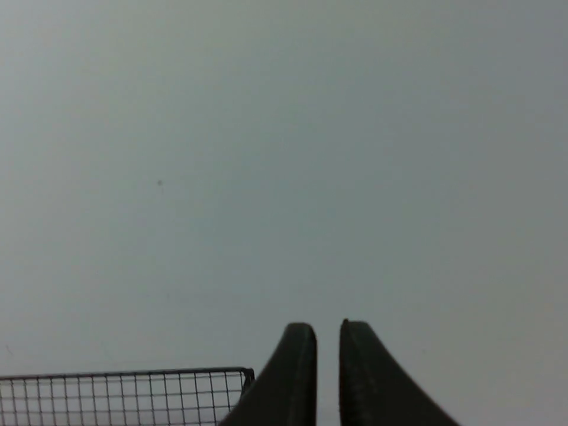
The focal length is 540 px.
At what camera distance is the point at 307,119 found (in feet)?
1.739

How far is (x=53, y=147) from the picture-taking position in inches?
22.53

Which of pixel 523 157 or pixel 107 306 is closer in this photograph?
pixel 523 157

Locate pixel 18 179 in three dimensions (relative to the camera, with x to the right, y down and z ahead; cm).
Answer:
(-27.9, -3.5, 58.2)

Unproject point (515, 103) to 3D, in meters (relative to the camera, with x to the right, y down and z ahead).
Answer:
(0.217, -0.103, 0.498)

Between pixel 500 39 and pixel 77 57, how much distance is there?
41.5 cm

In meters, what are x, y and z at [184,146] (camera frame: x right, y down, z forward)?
(-0.101, -0.068, 0.552)

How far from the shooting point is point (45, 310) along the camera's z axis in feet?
1.966

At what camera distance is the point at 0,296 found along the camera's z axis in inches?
23.81

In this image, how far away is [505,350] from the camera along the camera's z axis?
1.712 ft

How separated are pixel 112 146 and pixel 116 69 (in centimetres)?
7.7

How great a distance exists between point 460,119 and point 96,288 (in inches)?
16.26

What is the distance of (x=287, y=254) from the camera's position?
54.7 cm

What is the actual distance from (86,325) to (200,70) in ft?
0.984

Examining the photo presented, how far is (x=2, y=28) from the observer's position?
1.857 feet

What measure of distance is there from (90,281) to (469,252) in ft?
1.296

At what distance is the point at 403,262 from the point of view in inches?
20.78

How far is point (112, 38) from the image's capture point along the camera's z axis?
0.553 meters

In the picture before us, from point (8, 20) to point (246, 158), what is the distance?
0.919ft
